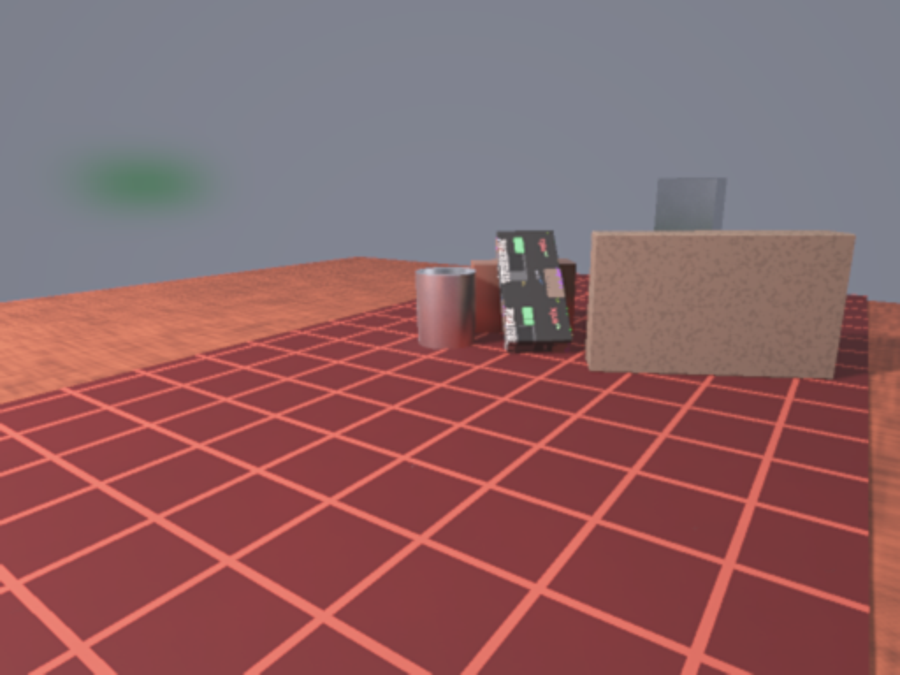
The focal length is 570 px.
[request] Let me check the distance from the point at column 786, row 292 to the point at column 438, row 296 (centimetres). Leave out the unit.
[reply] 19.7
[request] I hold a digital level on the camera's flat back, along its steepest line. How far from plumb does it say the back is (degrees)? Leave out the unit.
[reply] 14
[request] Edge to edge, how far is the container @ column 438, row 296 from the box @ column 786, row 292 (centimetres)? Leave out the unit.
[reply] 7.7
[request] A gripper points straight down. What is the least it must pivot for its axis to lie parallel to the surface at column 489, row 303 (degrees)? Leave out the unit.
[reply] 0
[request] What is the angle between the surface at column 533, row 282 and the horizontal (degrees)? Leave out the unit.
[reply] 42
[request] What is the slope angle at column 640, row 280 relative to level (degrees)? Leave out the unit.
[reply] 90
